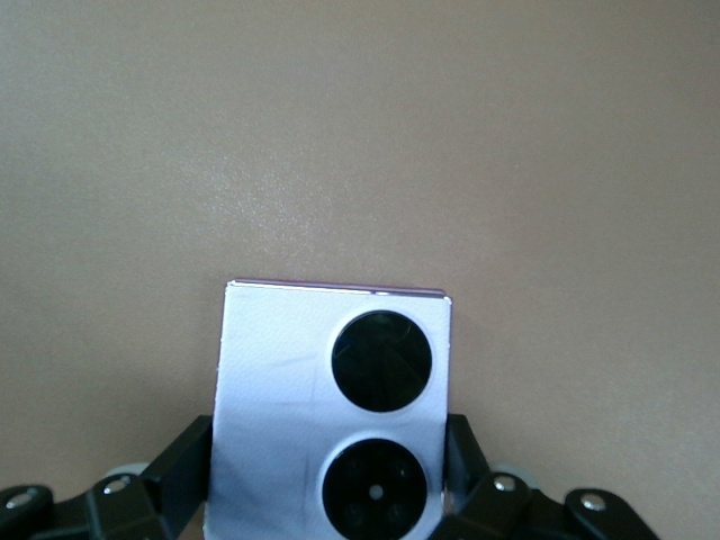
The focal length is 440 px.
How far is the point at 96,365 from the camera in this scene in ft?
0.491

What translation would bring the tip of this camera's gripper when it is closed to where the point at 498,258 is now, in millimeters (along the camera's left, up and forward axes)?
(-63, 65, 2)

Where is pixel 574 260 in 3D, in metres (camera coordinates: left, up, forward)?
(-0.082, 0.004, 0.168)

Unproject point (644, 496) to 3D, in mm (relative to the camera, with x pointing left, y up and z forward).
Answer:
(-103, -82, 158)

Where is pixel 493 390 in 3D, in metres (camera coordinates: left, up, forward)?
(-0.048, -0.044, 0.159)

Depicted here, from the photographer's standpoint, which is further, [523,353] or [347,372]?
[523,353]

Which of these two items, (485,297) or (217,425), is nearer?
(217,425)

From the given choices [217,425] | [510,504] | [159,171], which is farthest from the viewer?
[159,171]

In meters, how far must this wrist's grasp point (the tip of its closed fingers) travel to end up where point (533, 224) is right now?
0.110

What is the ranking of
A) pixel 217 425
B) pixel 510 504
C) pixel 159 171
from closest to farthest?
1. pixel 510 504
2. pixel 217 425
3. pixel 159 171

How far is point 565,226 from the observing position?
169 mm

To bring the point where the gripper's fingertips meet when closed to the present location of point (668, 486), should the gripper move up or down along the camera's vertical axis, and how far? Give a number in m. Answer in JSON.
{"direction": "down", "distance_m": 0.020}

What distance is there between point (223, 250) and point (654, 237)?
16.7 centimetres

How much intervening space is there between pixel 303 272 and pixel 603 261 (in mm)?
116

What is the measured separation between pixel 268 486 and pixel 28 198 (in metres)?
0.132

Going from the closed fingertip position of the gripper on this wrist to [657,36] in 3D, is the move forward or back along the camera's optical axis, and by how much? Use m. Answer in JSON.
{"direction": "forward", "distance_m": 0.020}

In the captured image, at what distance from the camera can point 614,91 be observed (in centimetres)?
17.9

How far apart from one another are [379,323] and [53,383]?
0.373 feet

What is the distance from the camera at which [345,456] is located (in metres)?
0.133

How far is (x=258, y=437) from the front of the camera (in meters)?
0.134

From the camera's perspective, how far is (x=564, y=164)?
0.173 meters

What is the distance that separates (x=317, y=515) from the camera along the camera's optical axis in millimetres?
132

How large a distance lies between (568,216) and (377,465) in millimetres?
117

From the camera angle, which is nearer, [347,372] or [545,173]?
[347,372]

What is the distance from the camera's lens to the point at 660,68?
0.596ft

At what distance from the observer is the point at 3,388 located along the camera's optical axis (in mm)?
146

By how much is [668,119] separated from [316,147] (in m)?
0.146
